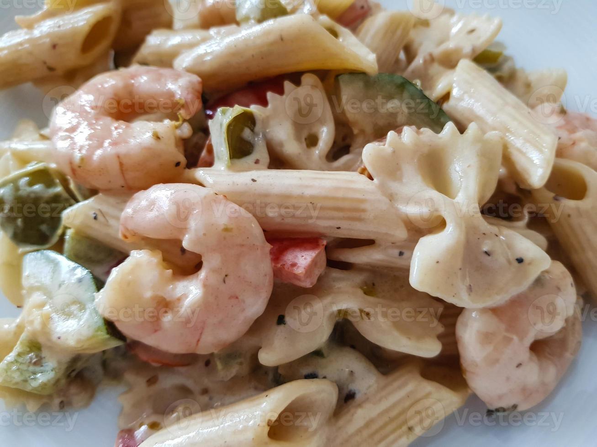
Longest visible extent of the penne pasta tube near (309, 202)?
0.045 m.

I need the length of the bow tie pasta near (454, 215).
0.039 m.

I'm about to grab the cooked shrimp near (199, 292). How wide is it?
0.032 m.

